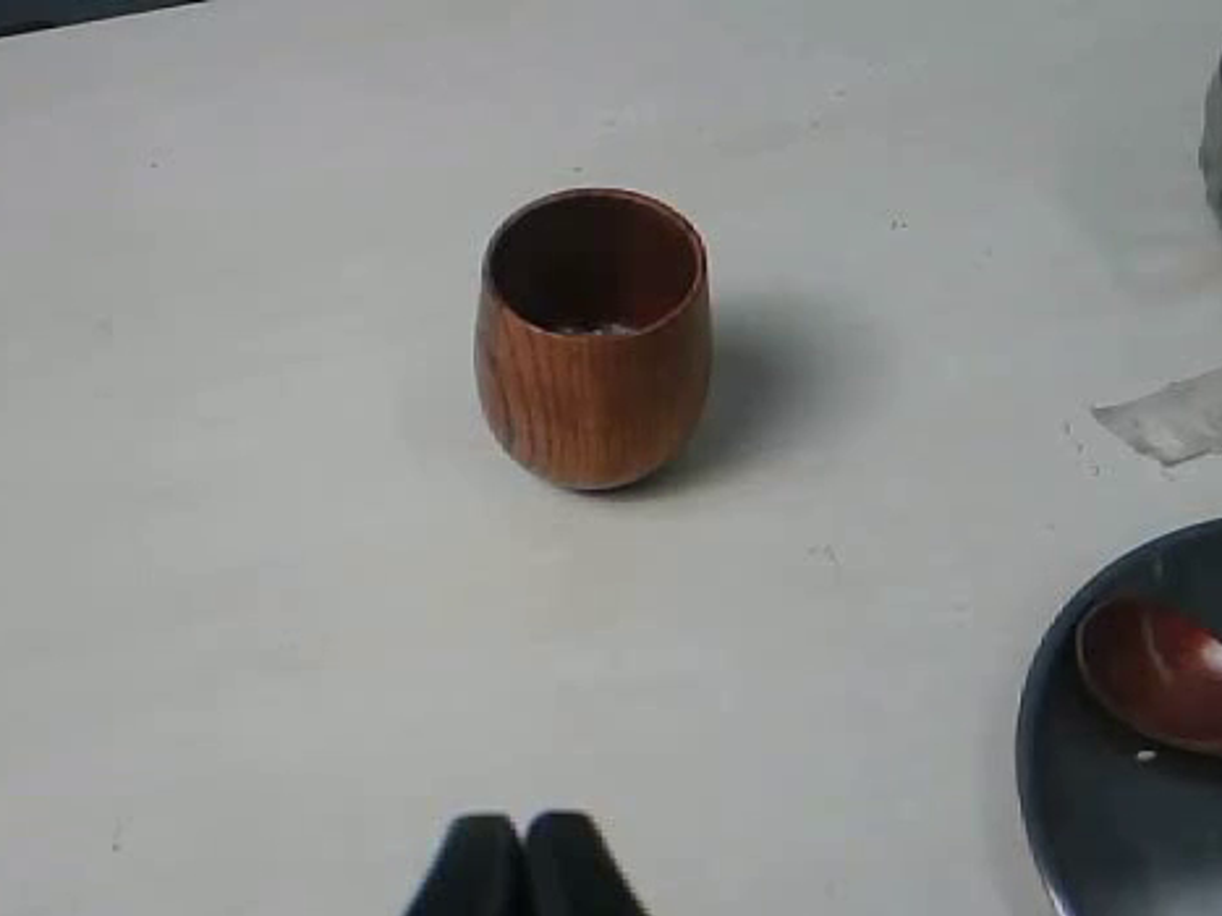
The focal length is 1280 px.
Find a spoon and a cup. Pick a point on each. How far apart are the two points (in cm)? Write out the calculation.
Spoon: at (1152, 666), depth ≈ 36.5 cm
Cup: at (595, 338), depth ≈ 35.8 cm
Difference across the image ≈ 18.1 cm
Depth difference = 36.5 - 35.8 = 0.7 cm
Total distance = sqrt(difference across the image^2 + depth difference^2) = sqrt(18.1^2 + 0.7^2) = 18.1 cm
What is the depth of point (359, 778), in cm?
37.2
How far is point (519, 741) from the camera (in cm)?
37.8
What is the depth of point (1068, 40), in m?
0.559
